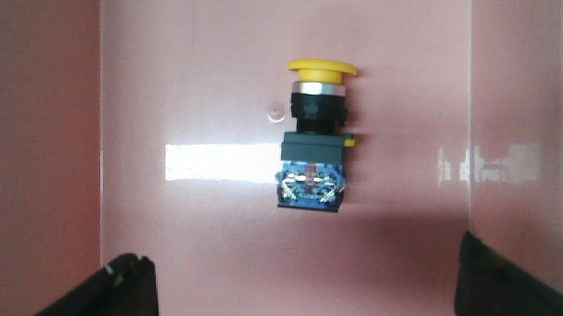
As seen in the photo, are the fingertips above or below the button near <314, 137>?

Below.

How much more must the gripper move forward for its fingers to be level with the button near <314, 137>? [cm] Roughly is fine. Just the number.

13

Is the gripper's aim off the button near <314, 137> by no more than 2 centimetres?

Yes.

